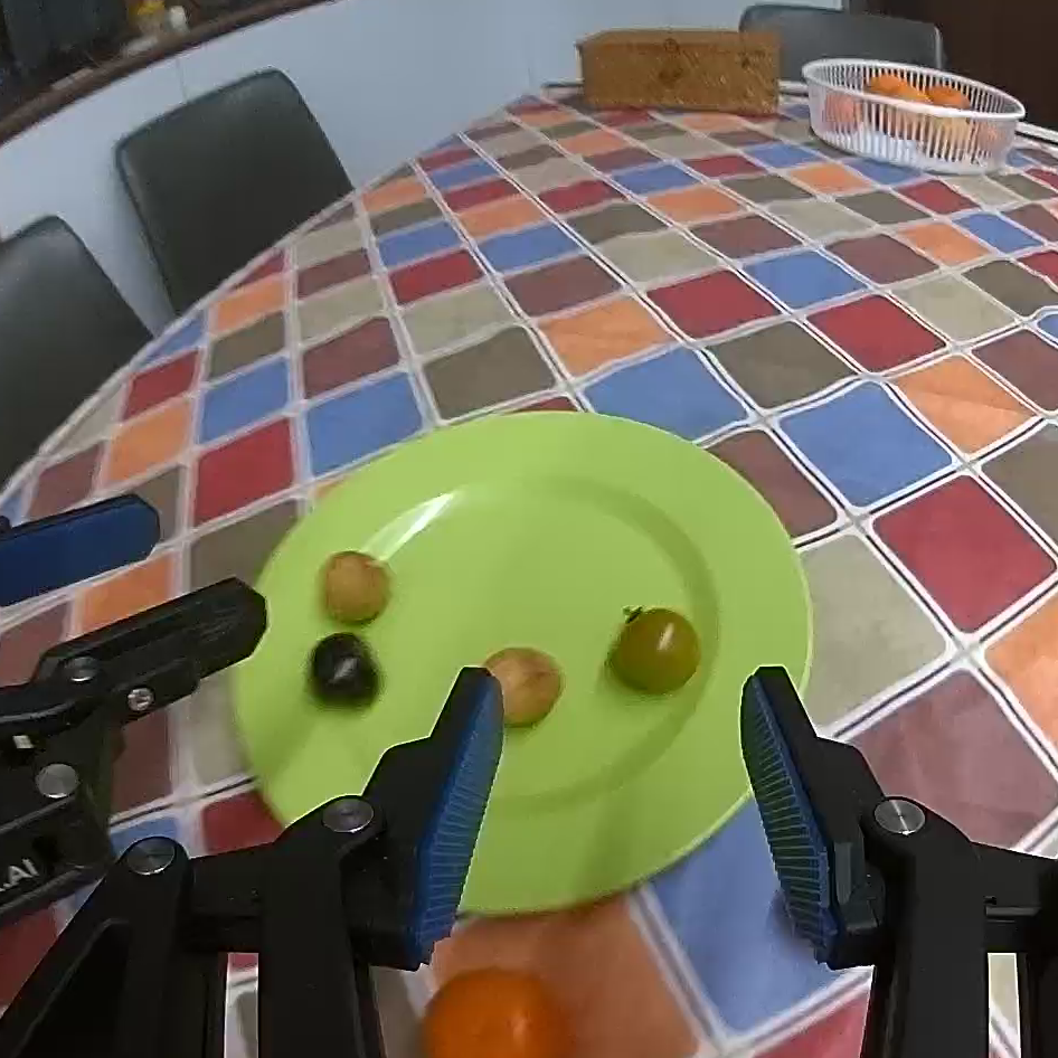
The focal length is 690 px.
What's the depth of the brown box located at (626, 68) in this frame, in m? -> Roughly 0.759 m from the viewpoint.
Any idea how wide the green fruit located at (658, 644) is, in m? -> 0.028 m, roughly.
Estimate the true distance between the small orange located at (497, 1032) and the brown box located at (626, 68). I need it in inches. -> Roughly 36.5 in in a straight line.
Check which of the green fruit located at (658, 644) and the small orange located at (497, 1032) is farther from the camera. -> The green fruit is the farther one.
